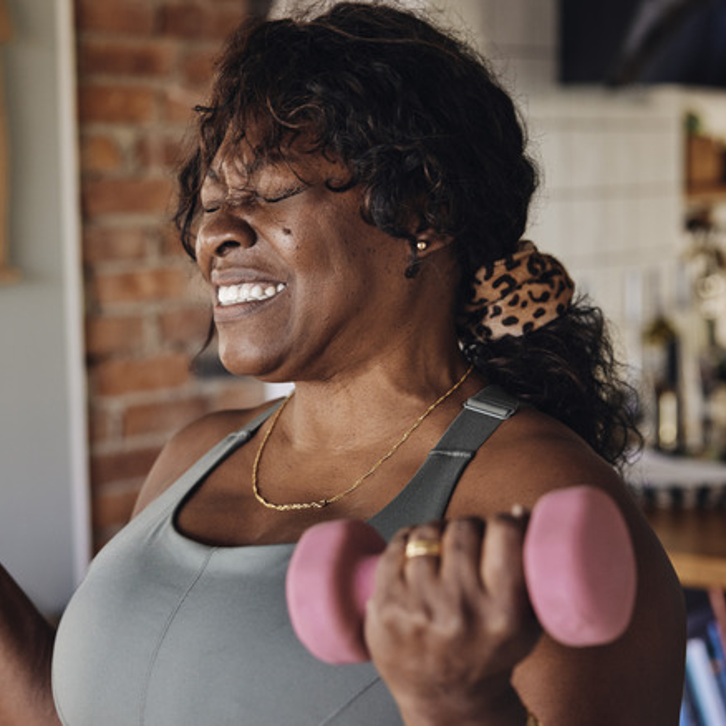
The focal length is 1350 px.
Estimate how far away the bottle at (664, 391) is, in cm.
365.4
